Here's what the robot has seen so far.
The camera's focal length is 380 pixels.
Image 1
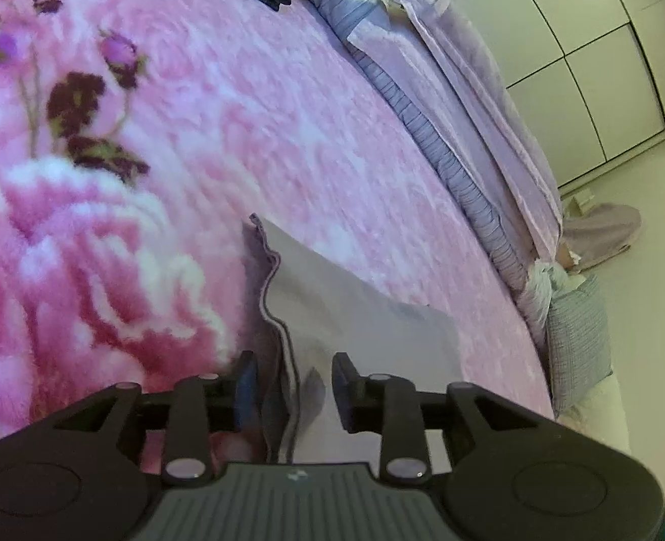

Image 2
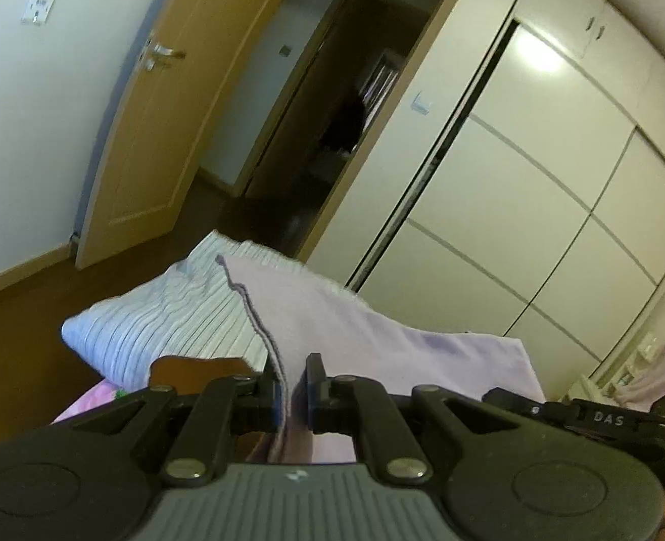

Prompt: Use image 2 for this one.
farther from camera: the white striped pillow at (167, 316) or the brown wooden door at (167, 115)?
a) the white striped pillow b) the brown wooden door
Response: b

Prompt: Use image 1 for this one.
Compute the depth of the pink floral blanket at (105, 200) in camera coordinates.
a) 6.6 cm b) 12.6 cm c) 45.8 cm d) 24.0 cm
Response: b

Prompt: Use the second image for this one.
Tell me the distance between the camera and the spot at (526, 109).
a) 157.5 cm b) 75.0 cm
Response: a

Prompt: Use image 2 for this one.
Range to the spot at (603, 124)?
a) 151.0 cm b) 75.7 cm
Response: a

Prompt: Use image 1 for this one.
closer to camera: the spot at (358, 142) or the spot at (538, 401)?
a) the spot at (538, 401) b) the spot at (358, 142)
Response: b

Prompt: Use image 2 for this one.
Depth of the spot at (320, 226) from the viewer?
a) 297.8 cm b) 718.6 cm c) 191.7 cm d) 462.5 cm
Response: c

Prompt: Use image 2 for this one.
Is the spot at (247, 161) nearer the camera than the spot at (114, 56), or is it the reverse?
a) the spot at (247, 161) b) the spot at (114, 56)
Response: b

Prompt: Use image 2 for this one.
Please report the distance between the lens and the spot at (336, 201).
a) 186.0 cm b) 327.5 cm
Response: a

